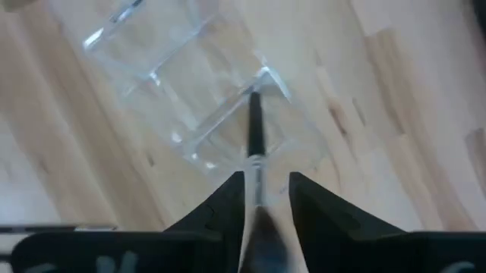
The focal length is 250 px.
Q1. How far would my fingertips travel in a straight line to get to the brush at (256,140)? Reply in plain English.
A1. 3.9 inches away.

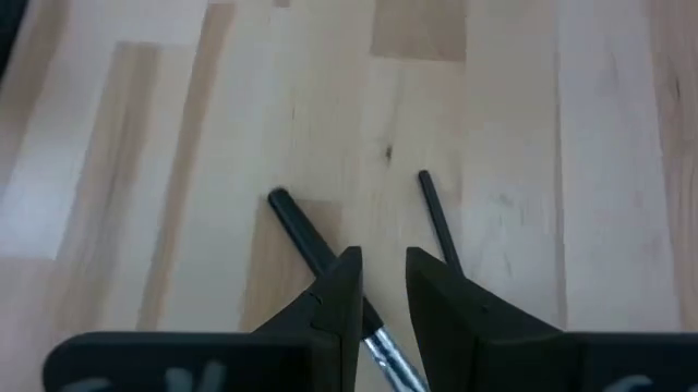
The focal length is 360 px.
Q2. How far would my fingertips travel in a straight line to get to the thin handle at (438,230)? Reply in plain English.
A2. 1.9 inches away.

